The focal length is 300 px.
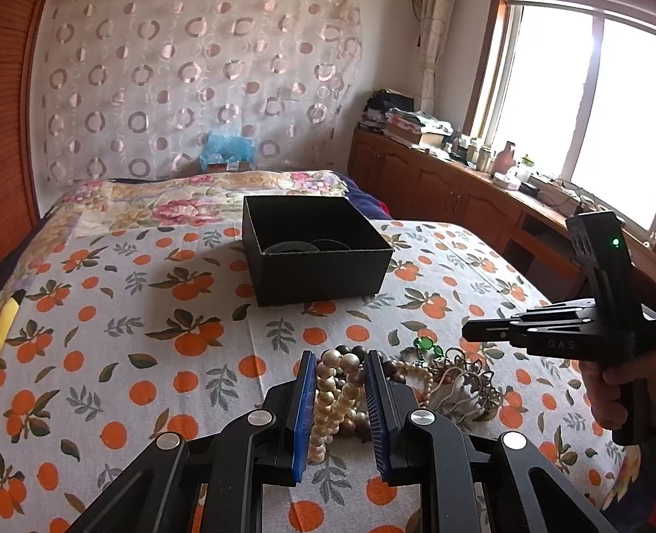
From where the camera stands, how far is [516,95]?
152.6 centimetres

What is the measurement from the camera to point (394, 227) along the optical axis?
469 millimetres

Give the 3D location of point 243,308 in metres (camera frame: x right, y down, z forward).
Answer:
(-0.077, 0.038, 0.268)

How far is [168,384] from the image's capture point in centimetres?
18.6

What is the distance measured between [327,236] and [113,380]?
291mm

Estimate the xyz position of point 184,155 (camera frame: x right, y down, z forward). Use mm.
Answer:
(-988, -769, 1819)

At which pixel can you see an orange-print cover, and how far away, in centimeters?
(144, 343), 21.0 centimeters

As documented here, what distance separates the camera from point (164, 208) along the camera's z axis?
1.053m

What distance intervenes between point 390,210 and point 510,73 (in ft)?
4.517

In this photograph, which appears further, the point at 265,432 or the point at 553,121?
the point at 553,121

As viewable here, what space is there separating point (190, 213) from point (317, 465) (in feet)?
3.522

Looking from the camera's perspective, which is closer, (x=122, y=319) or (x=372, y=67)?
(x=122, y=319)

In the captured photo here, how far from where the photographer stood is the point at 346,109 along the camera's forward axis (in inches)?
83.57

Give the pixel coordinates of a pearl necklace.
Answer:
(336,392)

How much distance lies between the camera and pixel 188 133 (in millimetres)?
1754

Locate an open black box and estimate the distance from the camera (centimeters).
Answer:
[317, 265], 26.5 centimeters

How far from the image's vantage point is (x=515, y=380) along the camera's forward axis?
0.793 feet

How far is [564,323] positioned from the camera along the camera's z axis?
0.166m

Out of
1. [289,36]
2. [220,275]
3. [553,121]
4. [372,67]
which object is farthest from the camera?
[372,67]

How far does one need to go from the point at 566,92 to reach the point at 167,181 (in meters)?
2.295

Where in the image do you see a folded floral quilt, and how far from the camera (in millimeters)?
[169, 201], 1113 millimeters
